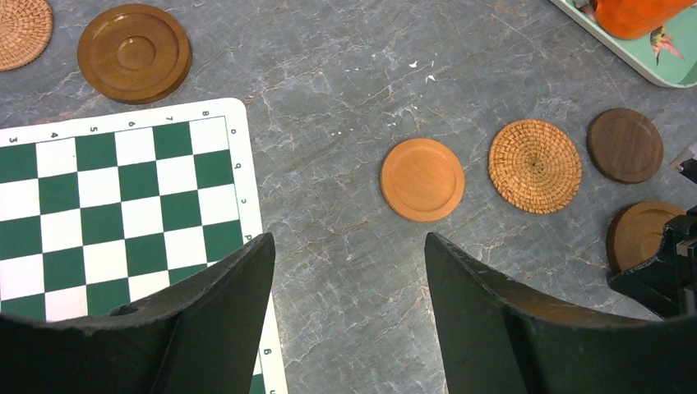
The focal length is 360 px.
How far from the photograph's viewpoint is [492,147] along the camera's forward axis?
0.389 m

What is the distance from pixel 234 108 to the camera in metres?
0.375

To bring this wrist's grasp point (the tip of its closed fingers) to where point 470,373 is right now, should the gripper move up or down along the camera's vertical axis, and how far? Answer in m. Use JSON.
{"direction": "down", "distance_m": 0.029}

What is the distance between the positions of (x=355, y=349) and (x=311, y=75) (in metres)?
0.290

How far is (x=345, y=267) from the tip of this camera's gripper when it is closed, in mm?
214

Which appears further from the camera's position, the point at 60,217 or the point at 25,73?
the point at 25,73

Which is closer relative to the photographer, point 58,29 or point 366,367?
point 366,367

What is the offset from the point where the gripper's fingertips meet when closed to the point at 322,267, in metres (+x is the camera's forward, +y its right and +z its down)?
(0.206, -0.030, 0.050)

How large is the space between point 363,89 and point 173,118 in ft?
0.664

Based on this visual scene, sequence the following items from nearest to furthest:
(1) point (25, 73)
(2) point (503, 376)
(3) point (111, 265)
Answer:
(2) point (503, 376) → (3) point (111, 265) → (1) point (25, 73)

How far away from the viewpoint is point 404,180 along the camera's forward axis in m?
0.372

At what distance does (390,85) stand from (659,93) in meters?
0.331

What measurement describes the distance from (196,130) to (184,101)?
0.115 ft

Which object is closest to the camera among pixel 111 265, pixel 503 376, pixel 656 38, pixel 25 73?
pixel 503 376

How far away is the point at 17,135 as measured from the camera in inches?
13.76

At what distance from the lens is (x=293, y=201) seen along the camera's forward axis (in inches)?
14.32

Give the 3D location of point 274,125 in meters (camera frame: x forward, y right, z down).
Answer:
(0.376, -0.084, -0.077)

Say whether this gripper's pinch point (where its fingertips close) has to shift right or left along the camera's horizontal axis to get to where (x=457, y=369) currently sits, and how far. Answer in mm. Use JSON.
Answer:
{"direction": "right", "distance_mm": 33}

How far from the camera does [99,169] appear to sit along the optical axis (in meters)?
0.351

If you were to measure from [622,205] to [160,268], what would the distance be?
0.495 meters

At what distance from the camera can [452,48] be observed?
412mm

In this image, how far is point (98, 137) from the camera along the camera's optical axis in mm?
356

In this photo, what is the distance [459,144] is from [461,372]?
1.053 ft

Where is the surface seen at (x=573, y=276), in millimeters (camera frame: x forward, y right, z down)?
(377, 234, 83)

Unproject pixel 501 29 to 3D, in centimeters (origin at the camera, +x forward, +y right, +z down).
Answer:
(42.2, 17.6, -20.2)

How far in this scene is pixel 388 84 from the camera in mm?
396

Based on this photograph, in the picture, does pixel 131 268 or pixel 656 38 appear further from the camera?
pixel 656 38
